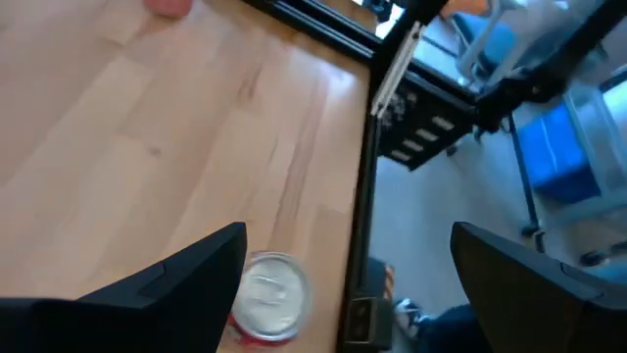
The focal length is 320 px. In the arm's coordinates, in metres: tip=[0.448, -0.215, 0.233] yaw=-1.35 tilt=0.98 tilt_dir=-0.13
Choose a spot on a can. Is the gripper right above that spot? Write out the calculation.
Can: at (270, 309)
Where the gripper would land: (251, 296)
Error right in the picture ≈ 0.013 m
Error up in the picture ≈ -0.006 m
Picture right, in the arm's axes = (cos(yaw), sin(yaw)) = (cos(-1.35), sin(-1.35)) = (0.219, -0.976)
Picture up, in the arm's axes = (-sin(yaw), cos(yaw)) = (0.976, 0.219)
Move = error right × picture right + error up × picture up = 0.013 × (0.219, -0.976) + (-0.006) × (0.976, 0.219) = (-0.003, -0.014) m
Target = tip + move = (0.448, -0.215) + (-0.003, -0.014) = (0.445, -0.229) m
Distance to move = √((-0.003)² + (-0.014)²) = 0.014 m
Lined up (within 0.02 m)? 0.014 < 0.02, so yes
